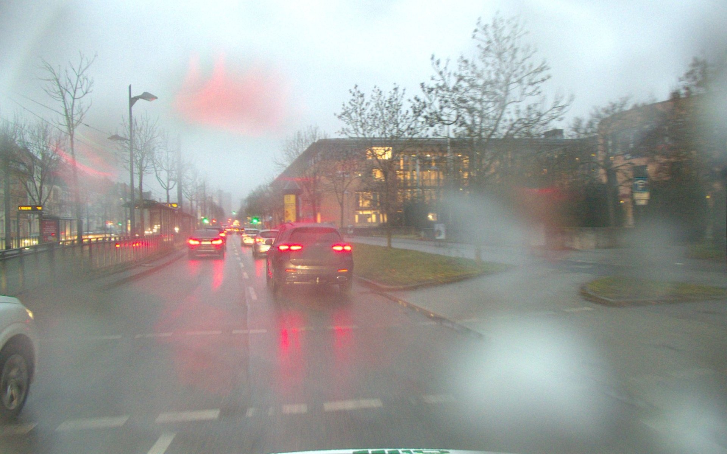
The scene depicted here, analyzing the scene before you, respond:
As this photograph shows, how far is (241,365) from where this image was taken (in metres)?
7.12

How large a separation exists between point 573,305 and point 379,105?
22.3 m

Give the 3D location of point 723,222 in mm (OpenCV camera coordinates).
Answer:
(10931, -37, 18884)

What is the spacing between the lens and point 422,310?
11.5m

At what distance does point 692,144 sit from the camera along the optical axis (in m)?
22.1

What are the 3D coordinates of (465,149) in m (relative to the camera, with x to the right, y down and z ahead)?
(3.50, -2.58, 22.31)

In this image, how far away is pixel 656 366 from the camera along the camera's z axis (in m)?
6.70

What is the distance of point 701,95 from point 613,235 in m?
9.51

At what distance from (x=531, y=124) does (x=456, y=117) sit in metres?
2.87

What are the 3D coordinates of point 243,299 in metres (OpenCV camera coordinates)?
(-2.76, 1.60, 13.40)

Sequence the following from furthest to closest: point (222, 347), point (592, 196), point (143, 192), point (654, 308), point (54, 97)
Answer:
point (592, 196) > point (143, 192) > point (54, 97) > point (654, 308) > point (222, 347)

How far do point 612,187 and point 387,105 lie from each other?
1260 centimetres

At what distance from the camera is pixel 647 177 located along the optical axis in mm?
28036

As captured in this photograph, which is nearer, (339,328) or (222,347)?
(222,347)

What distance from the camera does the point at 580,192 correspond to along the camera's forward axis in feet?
113

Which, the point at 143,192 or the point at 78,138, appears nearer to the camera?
the point at 78,138

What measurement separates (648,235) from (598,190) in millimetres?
3472

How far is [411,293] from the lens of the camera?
47.1 feet

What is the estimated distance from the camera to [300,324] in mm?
13172

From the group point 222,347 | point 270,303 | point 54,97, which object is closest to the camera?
point 222,347

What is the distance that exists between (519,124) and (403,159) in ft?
37.0

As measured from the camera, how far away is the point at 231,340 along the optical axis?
8647mm

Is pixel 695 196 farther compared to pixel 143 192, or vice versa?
pixel 143 192
